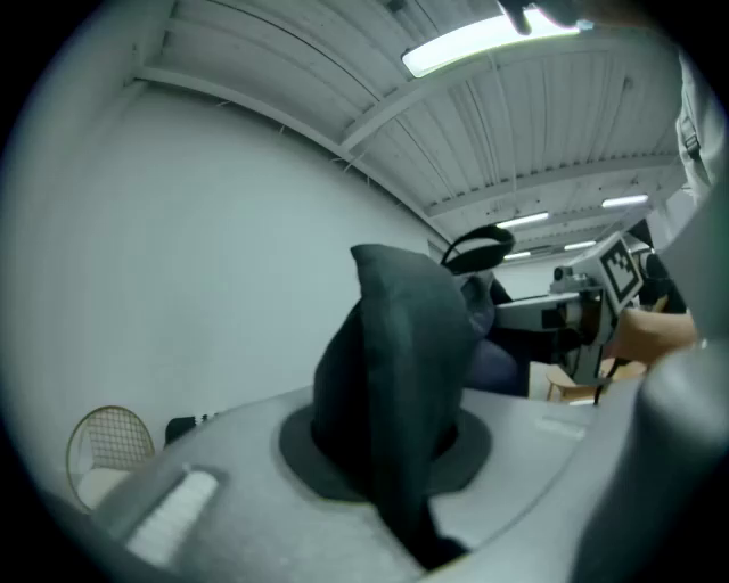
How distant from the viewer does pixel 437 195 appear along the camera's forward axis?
274.1cm

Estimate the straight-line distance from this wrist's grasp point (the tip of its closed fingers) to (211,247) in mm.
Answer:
1323

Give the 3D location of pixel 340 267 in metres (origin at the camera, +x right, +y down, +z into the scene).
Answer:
(-0.283, -0.238, 1.694)

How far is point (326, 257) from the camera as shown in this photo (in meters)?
1.588

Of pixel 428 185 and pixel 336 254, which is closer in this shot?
pixel 336 254

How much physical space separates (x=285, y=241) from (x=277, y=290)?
1.346 feet

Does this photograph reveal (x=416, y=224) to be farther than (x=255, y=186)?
Yes

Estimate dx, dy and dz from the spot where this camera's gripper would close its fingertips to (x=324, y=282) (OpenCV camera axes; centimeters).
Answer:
(-41.2, -12.4, 142.8)

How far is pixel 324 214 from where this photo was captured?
1612mm

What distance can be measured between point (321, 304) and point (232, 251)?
823 mm

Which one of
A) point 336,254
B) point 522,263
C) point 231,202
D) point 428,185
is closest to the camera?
point 231,202

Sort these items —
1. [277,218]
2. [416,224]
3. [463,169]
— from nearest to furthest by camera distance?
[277,218]
[463,169]
[416,224]

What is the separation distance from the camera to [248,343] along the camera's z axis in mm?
1000

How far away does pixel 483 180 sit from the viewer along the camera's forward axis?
2.225 m

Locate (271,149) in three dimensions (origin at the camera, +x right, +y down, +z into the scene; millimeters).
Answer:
(-891, -1303, 1195)

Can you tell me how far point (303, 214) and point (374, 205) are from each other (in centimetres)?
115.6

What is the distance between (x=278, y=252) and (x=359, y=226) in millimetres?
1060

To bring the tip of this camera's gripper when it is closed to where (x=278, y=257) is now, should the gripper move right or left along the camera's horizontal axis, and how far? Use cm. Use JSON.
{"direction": "left", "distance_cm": 71.0}

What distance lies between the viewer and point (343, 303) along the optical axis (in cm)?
167.6

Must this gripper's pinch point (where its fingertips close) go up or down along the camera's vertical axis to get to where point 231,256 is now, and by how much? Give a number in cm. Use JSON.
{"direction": "up", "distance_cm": 28.5}

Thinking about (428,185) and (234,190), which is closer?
(234,190)

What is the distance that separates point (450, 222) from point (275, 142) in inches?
146.94

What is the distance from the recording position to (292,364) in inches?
47.81

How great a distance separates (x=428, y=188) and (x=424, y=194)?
0.161m

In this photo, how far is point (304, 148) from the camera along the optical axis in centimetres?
147.4

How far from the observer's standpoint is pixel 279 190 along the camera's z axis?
1.270 meters

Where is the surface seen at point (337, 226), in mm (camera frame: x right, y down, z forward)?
(-322, -684, 1732)
